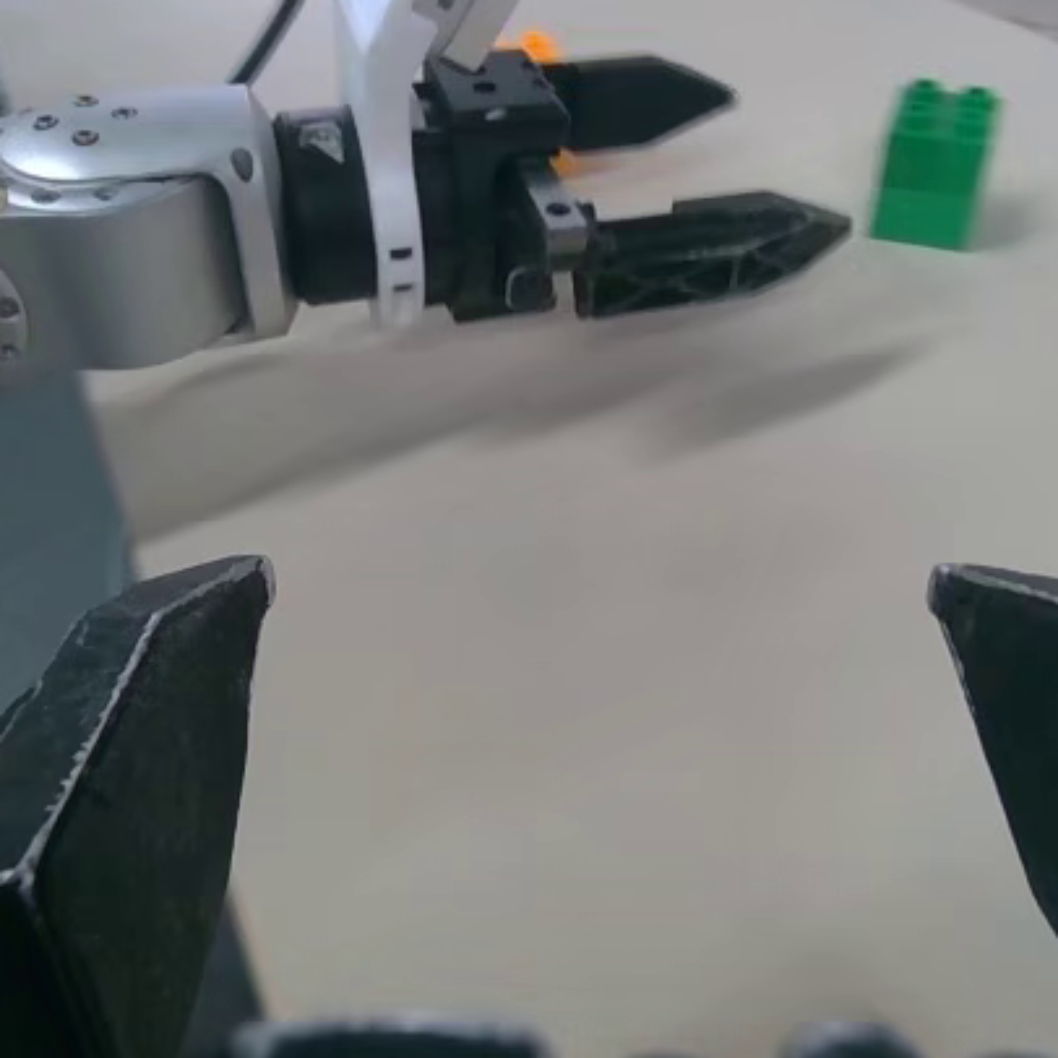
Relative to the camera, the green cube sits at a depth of 12 inches.
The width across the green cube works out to 1 inch.
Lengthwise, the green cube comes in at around 2 inches.
